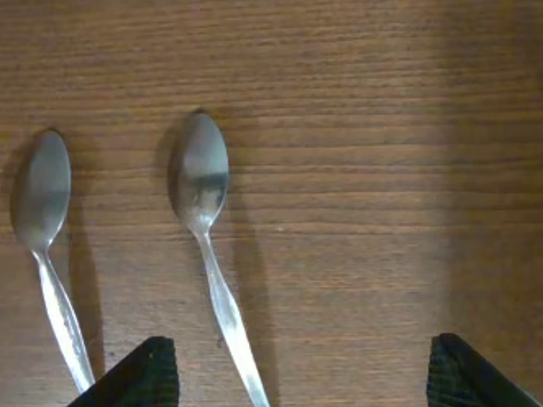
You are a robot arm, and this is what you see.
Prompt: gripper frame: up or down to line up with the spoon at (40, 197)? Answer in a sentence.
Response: Go down.

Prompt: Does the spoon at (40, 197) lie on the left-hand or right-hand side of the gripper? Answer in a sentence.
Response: I'm going with left.

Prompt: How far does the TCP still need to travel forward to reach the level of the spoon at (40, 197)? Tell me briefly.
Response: Roughly 10.5 centimetres.

